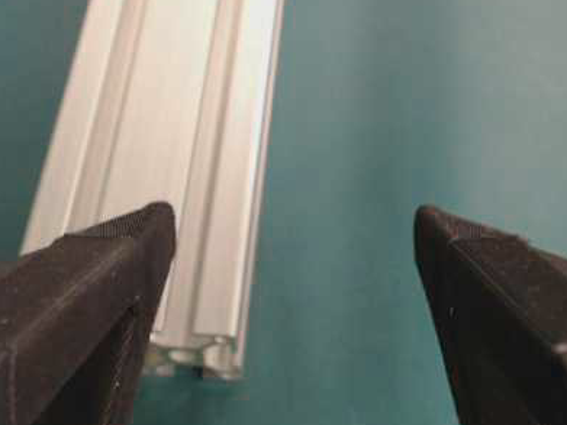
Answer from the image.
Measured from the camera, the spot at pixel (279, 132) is 303 millimetres away.
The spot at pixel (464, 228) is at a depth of 142 millimetres.
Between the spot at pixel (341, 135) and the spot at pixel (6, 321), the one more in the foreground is the spot at pixel (6, 321).
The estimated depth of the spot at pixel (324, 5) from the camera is 342 millimetres.
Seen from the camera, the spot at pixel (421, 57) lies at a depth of 325 millimetres.
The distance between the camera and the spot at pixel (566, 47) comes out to 328 millimetres.
